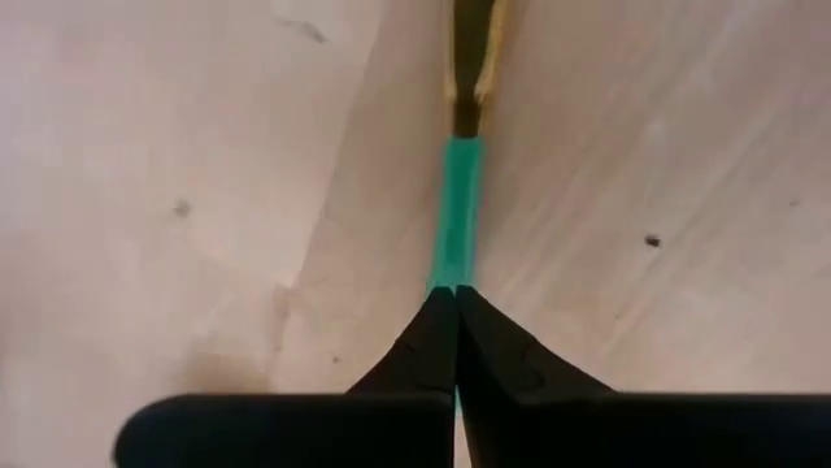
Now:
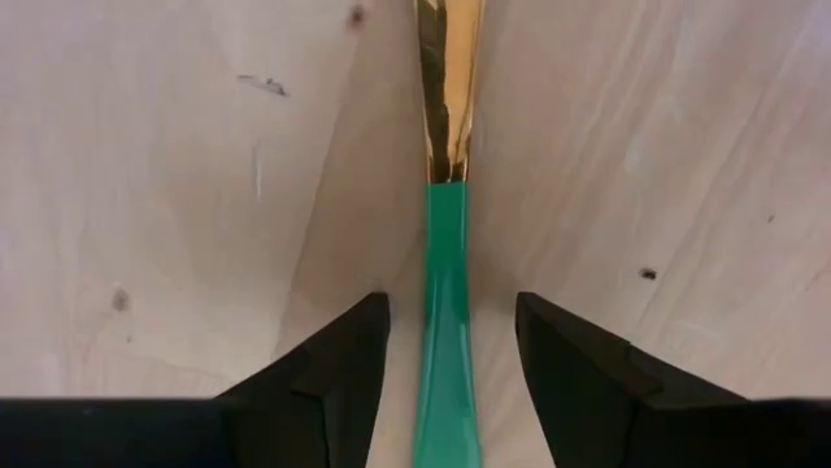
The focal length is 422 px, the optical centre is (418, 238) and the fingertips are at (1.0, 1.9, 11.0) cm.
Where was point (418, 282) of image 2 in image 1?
[433, 220]
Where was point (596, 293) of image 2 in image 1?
[599, 252]
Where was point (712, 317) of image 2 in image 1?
[709, 290]
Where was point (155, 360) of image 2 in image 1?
[206, 256]
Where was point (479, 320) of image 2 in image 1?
[487, 259]
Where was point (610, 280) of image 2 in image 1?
[615, 242]
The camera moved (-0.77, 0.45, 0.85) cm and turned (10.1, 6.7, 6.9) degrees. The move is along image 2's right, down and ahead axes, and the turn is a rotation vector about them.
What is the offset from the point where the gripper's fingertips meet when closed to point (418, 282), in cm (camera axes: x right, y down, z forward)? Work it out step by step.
Match in image 1: (433, 220)
Lens distortion: small
Without the rotation = (433, 220) rotated by (-10.1, -6.7, -6.9) degrees = (386, 296)
Shift in x = 386 − 418 = -32 px
Pixels from centre = 386 − 418 = -32 px
Depth = (focal length × move right − pixels from centre × move ahead) ÷ shift = (422 × (-0.77) − (-32) × 0.85) ÷ (-32) = (-324.94 − (-27.2)) ÷ (-32) = -297.74 ÷ (-32) = 9.3 cm
Right of the camera = (x − centre x) × depth ÷ focal length = (418 − 418) × 9.3 ÷ 422 = 0.0 cm
Down from the camera = (y − centre y) × depth ÷ focal length = (282 − 238) × 9.3 ÷ 422 = 1.0 cm
From the fingertips = (right, down, depth) − fingertips = (0.0, 1.0, 9.3) − (1.0, 1.9, 11.0) = (-1.0, -0.9, -1.7) cm
Is that point where the fingertips would close? maybe
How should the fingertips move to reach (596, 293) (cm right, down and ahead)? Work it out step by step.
Match in image 1: (599, 252)
Lens distortion: small
Without the rotation = (599, 252) rotated by (-10.1, -6.7, -6.9) degrees = (550, 307)
Shift in x = 550 − 596 = -46 px
Pixels from centre = 550 − 418 = 132 px
Depth = (focal length × move right − pixels from centre × move ahead) ÷ shift = (422 × (-0.77) − 132 × 0.85) ÷ (-46) = (-324.94 − 112.2) ÷ (-46) = -437.14 ÷ (-46) = 9.5 cm
Right of the camera = (x − centre x) × depth ÷ focal length = (596 − 418) × 9.5 ÷ 422 = 4.0 cm
Down from the camera = (y − centre y) × depth ÷ focal length = (293 − 238) × 9.5 ÷ 422 = 1.2 cm
From the fingertips = (right, down, depth) − fingertips = (4.0, 1.2, 9.5) − (1.0, 1.9, 11.0) = (3.0, -0.7, -1.5) cm
Is that point where the fingertips would close? maybe
